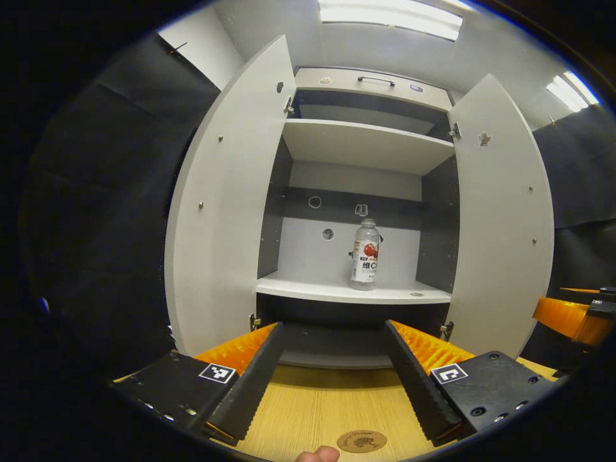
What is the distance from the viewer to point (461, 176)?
0.38 metres

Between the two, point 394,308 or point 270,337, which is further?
point 394,308

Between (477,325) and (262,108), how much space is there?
2.032ft

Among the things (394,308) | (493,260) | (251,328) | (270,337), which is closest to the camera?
(270,337)

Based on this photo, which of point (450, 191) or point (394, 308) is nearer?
point (450, 191)

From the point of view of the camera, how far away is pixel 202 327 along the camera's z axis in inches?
7.98

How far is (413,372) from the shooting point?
0.07 meters

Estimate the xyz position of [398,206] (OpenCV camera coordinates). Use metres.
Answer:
(0.306, -0.098, 0.648)

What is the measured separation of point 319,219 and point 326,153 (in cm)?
24.5

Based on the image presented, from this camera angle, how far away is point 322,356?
422mm

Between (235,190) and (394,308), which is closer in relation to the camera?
(235,190)

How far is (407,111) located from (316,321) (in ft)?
2.73

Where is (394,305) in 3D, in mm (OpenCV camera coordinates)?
(283, 288, 603)

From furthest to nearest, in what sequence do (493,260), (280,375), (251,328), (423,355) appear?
1. (280,375)
2. (251,328)
3. (493,260)
4. (423,355)

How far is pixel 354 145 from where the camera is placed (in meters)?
0.53

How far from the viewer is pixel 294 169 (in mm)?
691

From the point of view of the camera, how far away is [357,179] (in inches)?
26.23

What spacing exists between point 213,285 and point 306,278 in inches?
16.46

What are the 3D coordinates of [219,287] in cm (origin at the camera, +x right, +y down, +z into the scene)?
(-12.5, 8.7, 25.6)

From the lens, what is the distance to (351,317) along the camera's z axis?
2.048ft

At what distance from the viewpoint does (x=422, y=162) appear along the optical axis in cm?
53.8

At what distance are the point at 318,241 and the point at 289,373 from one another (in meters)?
0.49

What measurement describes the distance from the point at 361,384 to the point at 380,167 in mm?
789
